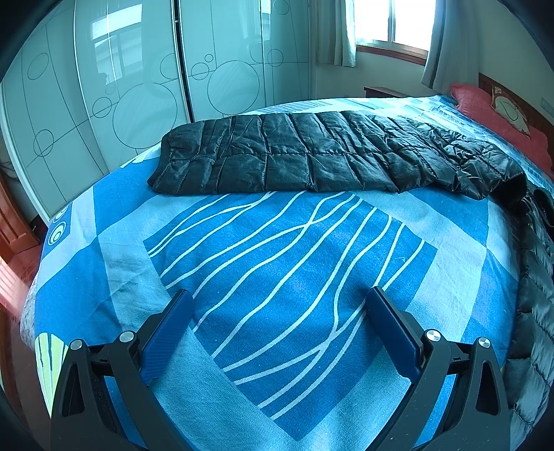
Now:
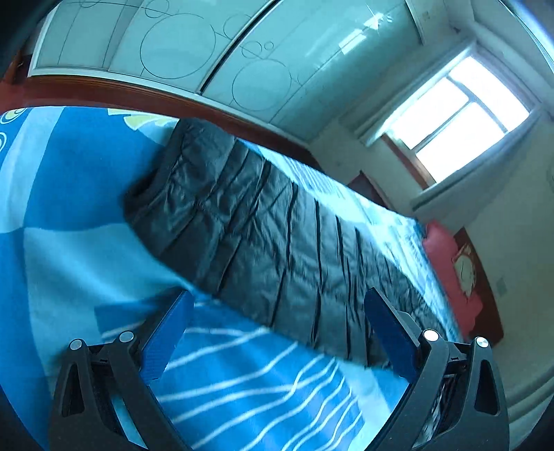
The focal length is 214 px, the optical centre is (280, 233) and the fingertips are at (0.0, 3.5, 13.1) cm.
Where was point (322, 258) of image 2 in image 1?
[305, 137]
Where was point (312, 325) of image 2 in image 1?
[309, 175]
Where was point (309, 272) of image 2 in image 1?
[293, 149]
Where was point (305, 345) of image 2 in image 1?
[310, 191]
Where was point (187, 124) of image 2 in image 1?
[168, 135]
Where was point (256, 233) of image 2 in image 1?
[236, 149]
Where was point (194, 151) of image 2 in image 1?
[177, 141]
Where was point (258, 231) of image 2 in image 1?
[237, 148]
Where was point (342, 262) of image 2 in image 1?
[330, 133]
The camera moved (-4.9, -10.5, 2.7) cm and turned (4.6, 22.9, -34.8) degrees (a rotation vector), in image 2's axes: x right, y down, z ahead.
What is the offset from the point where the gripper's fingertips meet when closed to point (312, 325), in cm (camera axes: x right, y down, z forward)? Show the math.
Match in image 1: (309, 175)
Lens distortion: small
With the camera's turn undone = (309, 175) rotated by (-4.6, -22.9, 34.8) degrees = (250, 194)
Shift in y = 194 − 325 = -131 px
Pixels from centre = 194 − 233 = -39 px
Depth = (focal length × move down − pixels from centre × move ahead) / shift = (214 × (-10.5) − (-39) × 2.7) / (-131) = (-2247 − (-105.3)) / (-131) = -2141.7 / (-131) = 16.3 cm
Right of the camera ≈ 2.7 cm
Down from the camera ≈ 7.6 cm
From the fingertips = (right, down, depth) − fingertips = (2.7, 7.6, 16.3) − (0.0, 3.5, 13.1) = (2.7, 4.1, 3.2) cm
Between the fingers? no
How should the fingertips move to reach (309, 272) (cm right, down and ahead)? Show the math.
Match in image 1: (293, 149)
Lens distortion: small
With the camera's turn undone = (293, 149) rotated by (-4.6, -22.9, 34.8) degrees = (252, 163)
Shift in y = 163 − 272 = -109 px
Pixels from centre = 163 − 233 = -70 px
Depth = (focal length × move down − pixels from centre × move ahead) / shift = (214 × (-10.5) − (-70) × 2.7) / (-109) = (-2247 − (-189)) / (-109) = -2058 / (-109) = 18.9 cm
Right of the camera = (x − centre x) × depth / focal length = (309 − 280) × 18.9 / 214 = 2.6 cm
Down from the camera = (y − centre y) × depth / focal length = (272 − 233) × 18.9 / 214 = 3.4 cm
From the fingertips = (right, down, depth) − fingertips = (2.6, 3.4, 18.9) − (0.0, 3.5, 13.1) = (2.6, -0.1, 5.8) cm
Between the fingers? no
